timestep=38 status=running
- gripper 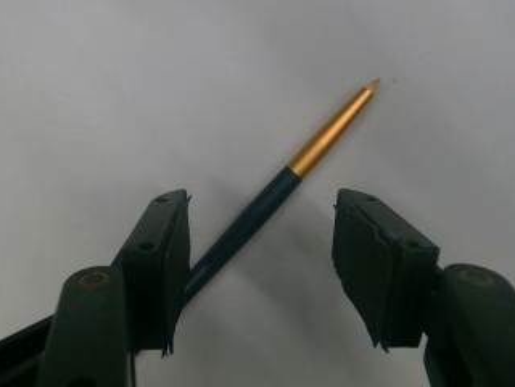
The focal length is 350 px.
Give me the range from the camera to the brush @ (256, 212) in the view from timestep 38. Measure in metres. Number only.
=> 0.122
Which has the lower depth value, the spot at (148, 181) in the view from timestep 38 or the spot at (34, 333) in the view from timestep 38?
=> spot at (34, 333) in the view from timestep 38
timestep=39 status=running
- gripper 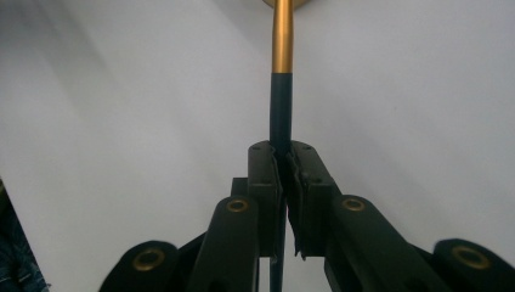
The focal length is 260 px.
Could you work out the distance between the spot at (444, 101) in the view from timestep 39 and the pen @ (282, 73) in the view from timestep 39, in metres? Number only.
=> 0.171
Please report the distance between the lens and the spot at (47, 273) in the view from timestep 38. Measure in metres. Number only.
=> 0.124
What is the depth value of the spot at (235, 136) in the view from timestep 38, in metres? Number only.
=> 0.122
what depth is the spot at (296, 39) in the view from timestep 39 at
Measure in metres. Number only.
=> 0.215
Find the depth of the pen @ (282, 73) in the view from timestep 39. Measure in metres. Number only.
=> 0.079
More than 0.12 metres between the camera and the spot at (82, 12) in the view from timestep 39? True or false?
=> True.
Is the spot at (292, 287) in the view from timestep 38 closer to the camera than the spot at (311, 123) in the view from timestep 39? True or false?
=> True.
